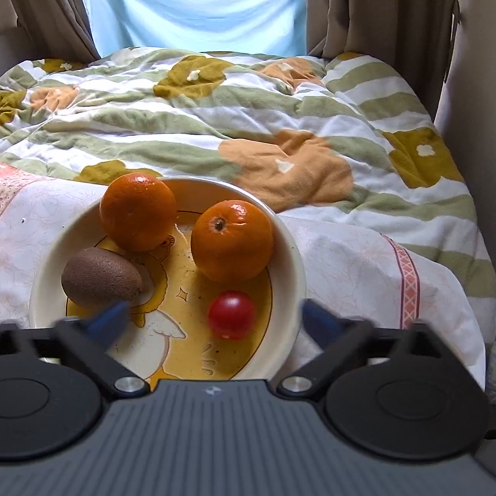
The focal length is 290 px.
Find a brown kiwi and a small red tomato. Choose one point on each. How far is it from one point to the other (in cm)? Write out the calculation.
Brown kiwi: pixel (100, 277), depth ≈ 18.3 cm
Small red tomato: pixel (231, 314), depth ≈ 17.0 cm
Gap across the image ≈ 9.0 cm
Depth gap = 18.3 - 17.0 = 1.3 cm
Distance = √(gap across the image² + depth gap²) = √(9.0² + 1.3²) = 9.1 cm
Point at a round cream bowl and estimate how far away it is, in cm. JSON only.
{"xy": [292, 243], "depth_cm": 19.1}
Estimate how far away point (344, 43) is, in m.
0.772
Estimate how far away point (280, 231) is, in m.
0.198
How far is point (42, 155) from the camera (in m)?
0.743
